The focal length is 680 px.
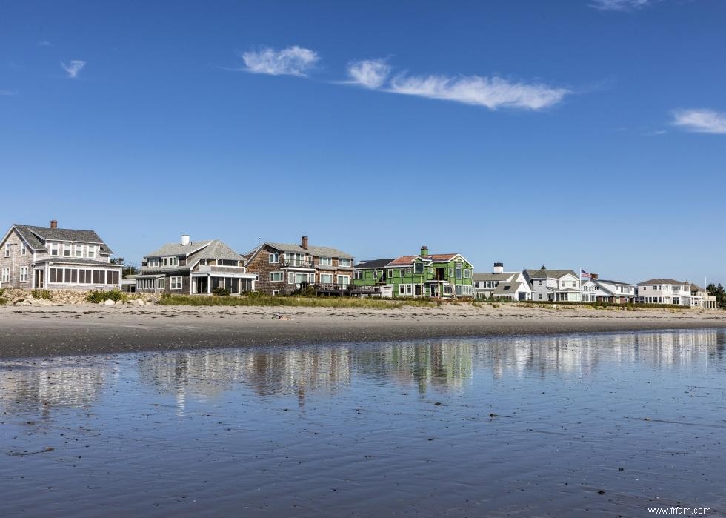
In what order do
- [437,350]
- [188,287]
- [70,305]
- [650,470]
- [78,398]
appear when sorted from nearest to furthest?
[650,470]
[78,398]
[437,350]
[70,305]
[188,287]

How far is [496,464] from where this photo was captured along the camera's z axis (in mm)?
8781

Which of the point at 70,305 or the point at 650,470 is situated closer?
the point at 650,470

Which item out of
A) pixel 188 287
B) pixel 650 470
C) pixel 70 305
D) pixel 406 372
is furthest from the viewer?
pixel 188 287

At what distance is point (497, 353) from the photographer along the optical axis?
25.2 meters

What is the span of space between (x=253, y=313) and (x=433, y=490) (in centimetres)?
3339

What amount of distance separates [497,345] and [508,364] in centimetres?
798

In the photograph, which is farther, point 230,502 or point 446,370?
point 446,370

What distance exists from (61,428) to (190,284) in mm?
68942

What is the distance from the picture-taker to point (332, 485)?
25.4 ft

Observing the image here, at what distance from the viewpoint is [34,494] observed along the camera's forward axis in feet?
23.2

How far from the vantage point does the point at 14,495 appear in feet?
23.0

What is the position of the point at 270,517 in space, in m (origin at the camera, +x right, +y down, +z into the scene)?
(-0.89, 2.51, 6.55)

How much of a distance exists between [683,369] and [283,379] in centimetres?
1267

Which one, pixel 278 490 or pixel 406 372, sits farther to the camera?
pixel 406 372

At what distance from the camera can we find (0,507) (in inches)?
261

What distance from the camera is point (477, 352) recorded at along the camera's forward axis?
995 inches

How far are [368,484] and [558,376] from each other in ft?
39.1

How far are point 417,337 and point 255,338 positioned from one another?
8657 mm

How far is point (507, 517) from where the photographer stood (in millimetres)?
6672

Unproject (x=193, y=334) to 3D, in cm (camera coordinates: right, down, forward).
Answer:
(-693, 309, 2762)

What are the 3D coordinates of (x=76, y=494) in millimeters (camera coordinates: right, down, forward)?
(-3023, 2487, 7129)

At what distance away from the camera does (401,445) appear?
32.0ft
